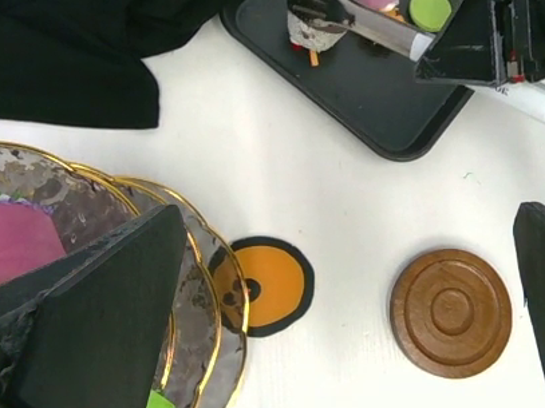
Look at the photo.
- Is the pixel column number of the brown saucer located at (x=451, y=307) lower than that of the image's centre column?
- no
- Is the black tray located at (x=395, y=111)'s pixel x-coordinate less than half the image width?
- no
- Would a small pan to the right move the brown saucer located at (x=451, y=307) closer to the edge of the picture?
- no
